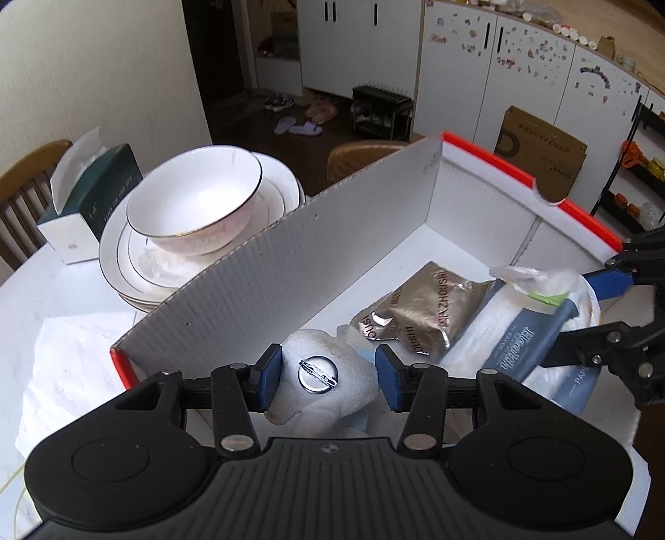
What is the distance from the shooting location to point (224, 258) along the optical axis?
14.6cm

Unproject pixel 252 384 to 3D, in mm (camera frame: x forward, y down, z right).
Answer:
(101, 37, -27)

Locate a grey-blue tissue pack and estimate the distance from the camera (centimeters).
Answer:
(524,345), 11.4 centimeters

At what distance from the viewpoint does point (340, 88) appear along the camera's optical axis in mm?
1937

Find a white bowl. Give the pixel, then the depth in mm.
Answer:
(195,200), 251 mm

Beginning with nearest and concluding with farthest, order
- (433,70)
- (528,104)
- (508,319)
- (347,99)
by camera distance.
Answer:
(508,319)
(528,104)
(433,70)
(347,99)

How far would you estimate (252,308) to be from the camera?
0.183m

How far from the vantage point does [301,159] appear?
176.7cm

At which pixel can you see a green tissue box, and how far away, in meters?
(92,200), 0.263 meters

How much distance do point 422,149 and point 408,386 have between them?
0.621ft

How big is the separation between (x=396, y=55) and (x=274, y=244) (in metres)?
1.881

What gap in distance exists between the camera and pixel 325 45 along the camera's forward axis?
67.92 inches

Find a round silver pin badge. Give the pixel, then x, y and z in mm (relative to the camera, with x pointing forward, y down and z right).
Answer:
(318, 374), at (133, 43, -5)

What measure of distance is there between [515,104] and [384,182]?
1562 mm

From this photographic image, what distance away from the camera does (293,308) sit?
0.717 ft

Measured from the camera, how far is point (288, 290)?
202mm

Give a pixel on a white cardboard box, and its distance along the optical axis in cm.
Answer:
(291, 266), 18.9 cm

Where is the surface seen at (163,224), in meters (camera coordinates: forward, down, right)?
(0.230, -0.043, -0.137)

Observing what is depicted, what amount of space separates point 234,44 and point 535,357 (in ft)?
10.251

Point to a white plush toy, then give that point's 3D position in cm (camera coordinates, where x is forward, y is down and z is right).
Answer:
(333,399), at (13.0, 5.4, 0.2)

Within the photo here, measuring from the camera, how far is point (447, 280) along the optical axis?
210 mm

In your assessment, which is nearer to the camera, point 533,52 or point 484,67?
point 533,52

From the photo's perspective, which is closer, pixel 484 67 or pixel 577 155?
pixel 577 155
